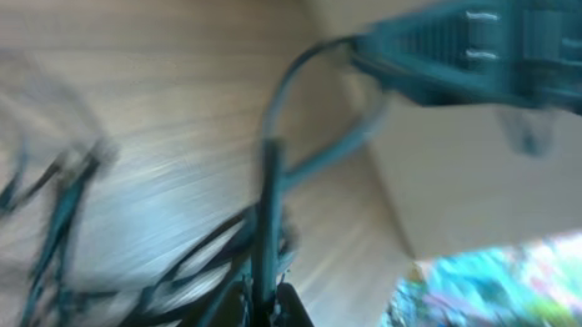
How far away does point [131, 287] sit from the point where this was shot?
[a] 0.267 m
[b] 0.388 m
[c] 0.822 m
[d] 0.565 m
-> [b] 0.388 m
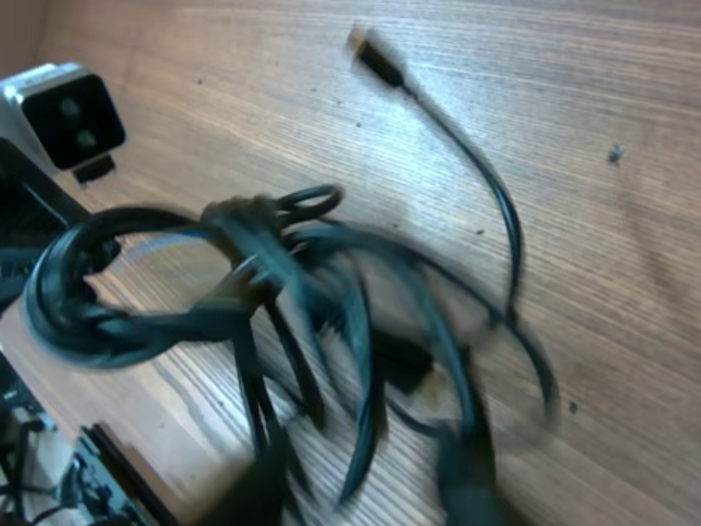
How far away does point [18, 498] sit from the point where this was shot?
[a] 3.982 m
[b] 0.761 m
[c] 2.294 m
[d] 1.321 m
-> [c] 2.294 m
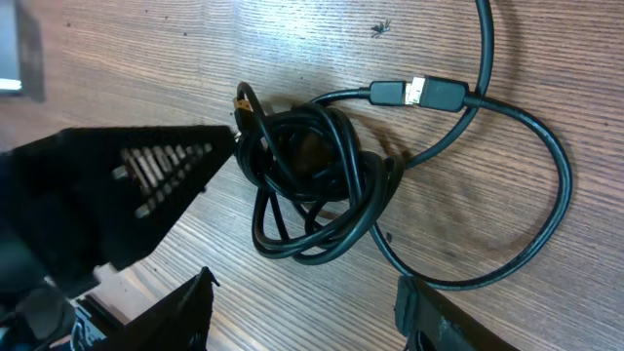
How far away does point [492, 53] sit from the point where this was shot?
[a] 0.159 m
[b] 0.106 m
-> [a] 0.159 m
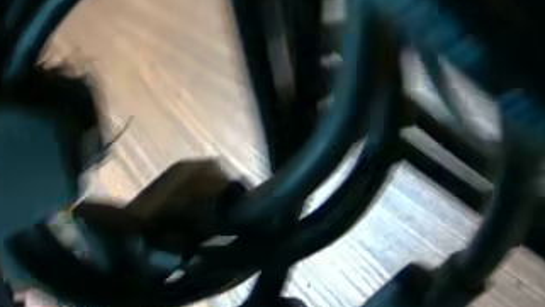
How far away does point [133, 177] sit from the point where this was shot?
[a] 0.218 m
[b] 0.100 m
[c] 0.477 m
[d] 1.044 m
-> [c] 0.477 m
